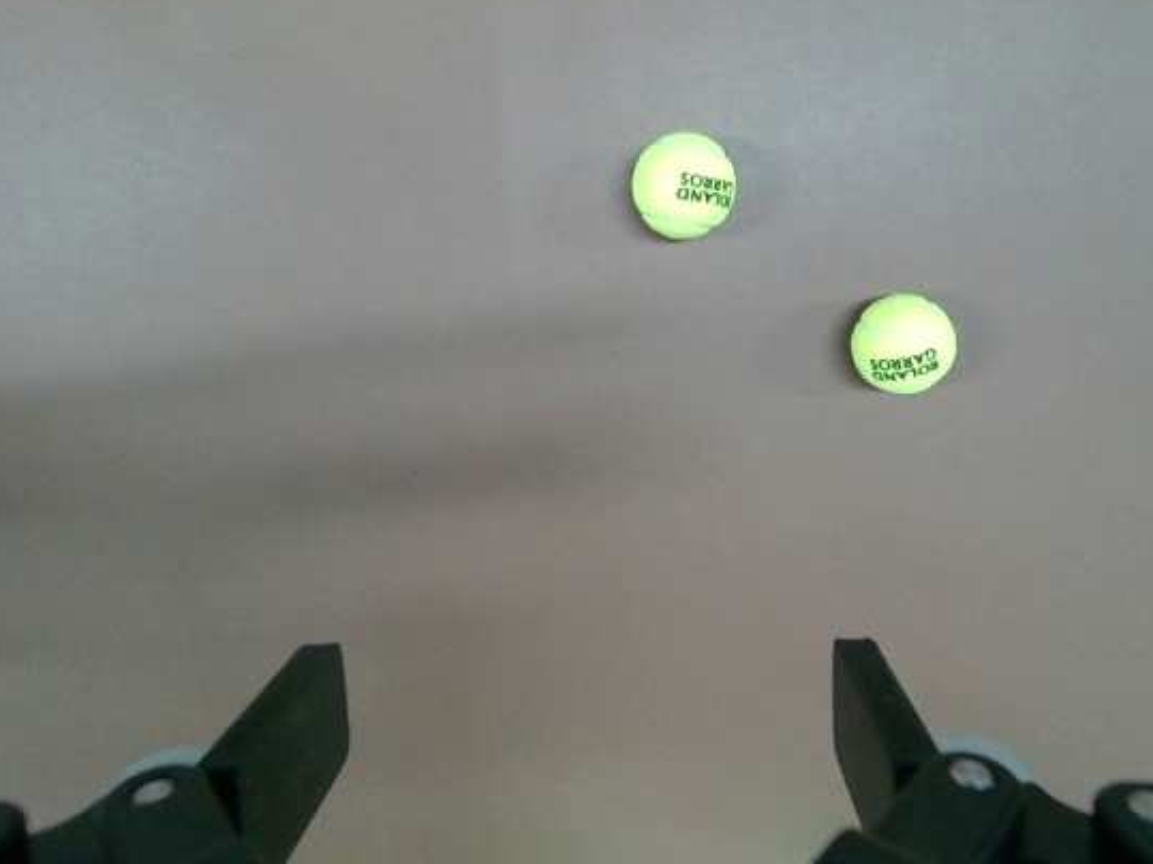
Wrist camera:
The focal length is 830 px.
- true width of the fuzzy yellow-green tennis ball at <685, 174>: 6.6cm
